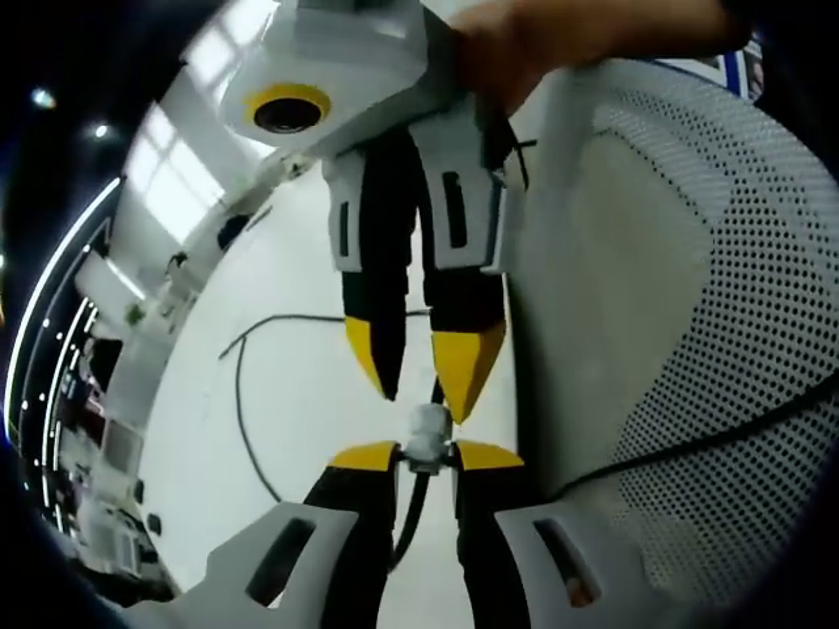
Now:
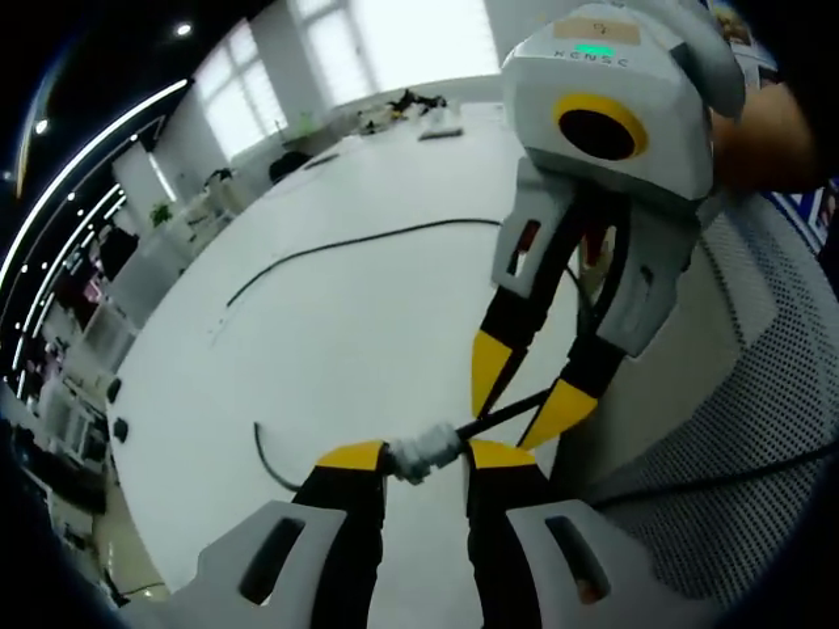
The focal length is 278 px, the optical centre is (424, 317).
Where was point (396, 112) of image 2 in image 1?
hidden
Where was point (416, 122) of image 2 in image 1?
hidden
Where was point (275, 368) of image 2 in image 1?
[261, 421]
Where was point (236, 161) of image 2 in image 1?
[188, 242]
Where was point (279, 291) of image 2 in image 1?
[249, 351]
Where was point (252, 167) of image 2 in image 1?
[203, 242]
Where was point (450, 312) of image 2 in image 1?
hidden
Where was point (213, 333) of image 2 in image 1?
[206, 408]
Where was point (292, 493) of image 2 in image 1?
hidden
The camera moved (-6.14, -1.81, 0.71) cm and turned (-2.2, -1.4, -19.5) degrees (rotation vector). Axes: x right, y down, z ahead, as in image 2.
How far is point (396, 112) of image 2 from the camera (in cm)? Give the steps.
In image 1: hidden, so can't triangulate
Depth by eye ≈ 124.2 cm
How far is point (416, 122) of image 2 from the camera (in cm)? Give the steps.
In image 1: hidden, so can't triangulate
Depth by eye ≈ 116.0 cm
